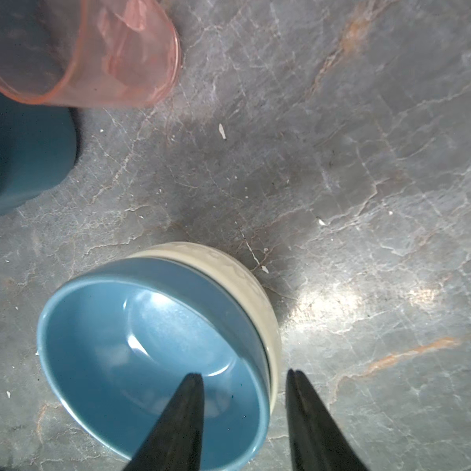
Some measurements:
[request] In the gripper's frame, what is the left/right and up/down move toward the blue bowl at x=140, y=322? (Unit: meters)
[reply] 0.062 m left / 0.033 m down
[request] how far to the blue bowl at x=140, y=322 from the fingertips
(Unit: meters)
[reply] 0.094 m
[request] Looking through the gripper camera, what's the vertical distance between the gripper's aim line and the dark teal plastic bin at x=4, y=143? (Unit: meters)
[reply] 0.065 m up
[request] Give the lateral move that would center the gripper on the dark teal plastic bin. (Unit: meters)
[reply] 0.127 m left
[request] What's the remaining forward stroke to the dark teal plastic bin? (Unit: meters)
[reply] 0.087 m
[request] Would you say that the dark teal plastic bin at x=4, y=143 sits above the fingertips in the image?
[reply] yes
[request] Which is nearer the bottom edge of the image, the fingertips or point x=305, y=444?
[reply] point x=305, y=444
